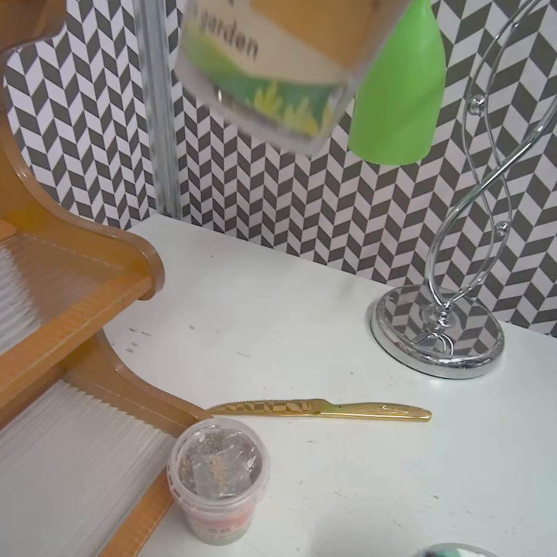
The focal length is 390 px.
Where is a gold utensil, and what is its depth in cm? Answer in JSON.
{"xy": [268, 408], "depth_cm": 38.6}
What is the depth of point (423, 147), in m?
0.36
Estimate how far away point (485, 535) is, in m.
0.30
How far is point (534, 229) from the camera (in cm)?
47.2
